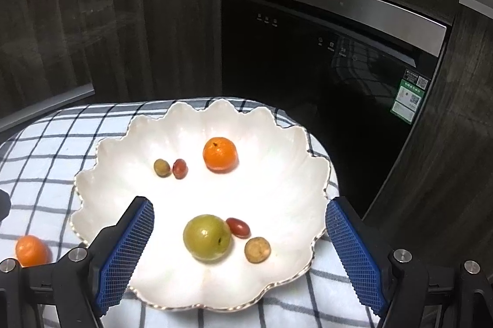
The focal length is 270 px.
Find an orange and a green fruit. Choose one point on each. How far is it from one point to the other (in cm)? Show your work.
Orange: at (219, 155), depth ≈ 34.7 cm
Green fruit: at (206, 237), depth ≈ 23.9 cm
Offset in the image plane ≈ 6.8 cm
Depth offset = 34.7 - 23.9 = 10.8 cm
Straight-line distance = √(offset in the image plane² + depth offset²) = √(6.8² + 10.8²) = 12.8 cm
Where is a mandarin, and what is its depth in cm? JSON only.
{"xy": [32, 251], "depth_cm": 21.6}
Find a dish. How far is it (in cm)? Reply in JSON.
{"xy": [235, 283], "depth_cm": 23.3}
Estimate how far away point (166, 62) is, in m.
0.78
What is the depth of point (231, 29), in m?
0.73
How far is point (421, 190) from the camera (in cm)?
39.9
